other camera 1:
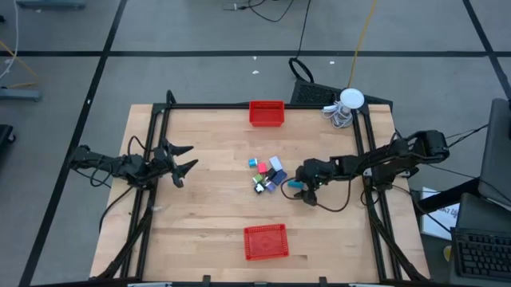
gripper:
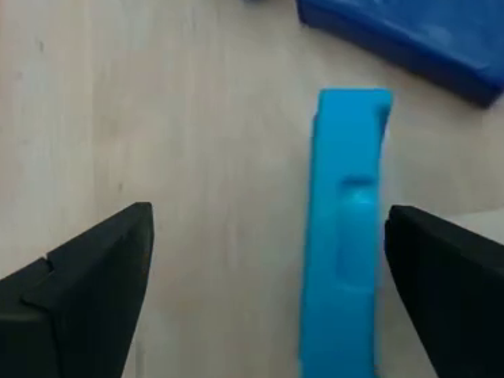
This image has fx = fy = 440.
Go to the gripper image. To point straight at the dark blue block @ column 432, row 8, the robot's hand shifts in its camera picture up.
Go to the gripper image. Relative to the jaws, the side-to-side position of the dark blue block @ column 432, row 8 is four centimetres to the right.
